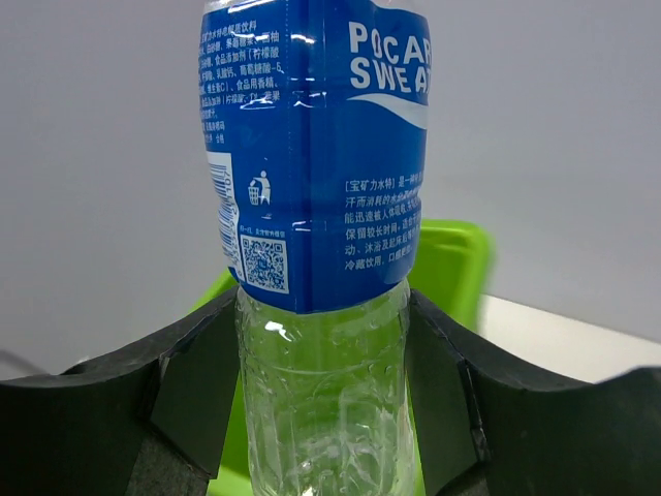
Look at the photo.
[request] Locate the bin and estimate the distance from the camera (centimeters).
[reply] (454, 269), 41.8 centimeters
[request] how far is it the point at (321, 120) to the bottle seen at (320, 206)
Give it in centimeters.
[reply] 1.8 centimeters
